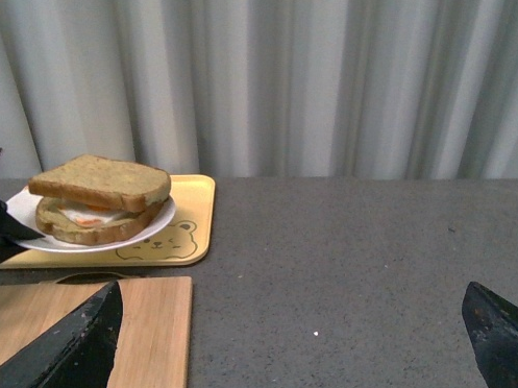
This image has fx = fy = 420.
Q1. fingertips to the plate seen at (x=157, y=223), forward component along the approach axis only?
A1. I'd say 331 mm.

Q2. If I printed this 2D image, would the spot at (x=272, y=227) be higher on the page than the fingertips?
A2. Yes.

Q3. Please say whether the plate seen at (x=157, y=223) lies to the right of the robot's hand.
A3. no

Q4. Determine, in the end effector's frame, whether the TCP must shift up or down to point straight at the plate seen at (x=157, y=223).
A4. Go down.

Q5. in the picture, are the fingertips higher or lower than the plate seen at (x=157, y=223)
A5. The fingertips are lower in the picture.

